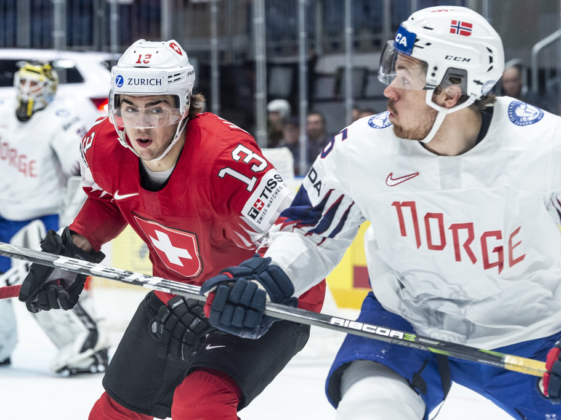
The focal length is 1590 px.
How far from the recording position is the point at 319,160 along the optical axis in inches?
142

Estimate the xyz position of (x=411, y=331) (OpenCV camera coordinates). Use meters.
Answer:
(0.30, 0.28, 3.67)

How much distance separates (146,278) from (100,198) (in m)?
0.90

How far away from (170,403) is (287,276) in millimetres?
1057

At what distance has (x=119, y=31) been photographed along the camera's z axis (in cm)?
1367

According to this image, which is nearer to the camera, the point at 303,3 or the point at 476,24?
the point at 476,24

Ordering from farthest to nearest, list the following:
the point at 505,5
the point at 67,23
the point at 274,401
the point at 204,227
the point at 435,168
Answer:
the point at 67,23, the point at 505,5, the point at 274,401, the point at 204,227, the point at 435,168

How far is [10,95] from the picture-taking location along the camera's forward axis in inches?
556

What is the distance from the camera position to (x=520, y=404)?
11.4 feet

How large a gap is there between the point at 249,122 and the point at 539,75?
9.94 ft

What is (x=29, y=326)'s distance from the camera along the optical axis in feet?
33.5

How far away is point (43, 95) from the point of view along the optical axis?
8203mm

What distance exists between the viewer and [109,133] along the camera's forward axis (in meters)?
4.57

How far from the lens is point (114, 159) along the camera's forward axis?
14.5ft

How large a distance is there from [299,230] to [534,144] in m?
0.63

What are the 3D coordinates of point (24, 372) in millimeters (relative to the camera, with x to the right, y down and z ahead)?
(-1300, 827, 8086)

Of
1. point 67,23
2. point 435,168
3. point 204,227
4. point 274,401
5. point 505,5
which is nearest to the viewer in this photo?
point 435,168

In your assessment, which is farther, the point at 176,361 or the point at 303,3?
the point at 303,3

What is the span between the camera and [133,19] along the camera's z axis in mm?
13461

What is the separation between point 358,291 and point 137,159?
583 cm

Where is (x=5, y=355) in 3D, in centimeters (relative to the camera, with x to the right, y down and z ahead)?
(-145, 77, 837)

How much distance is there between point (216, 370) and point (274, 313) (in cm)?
45

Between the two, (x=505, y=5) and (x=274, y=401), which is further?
(x=505, y=5)
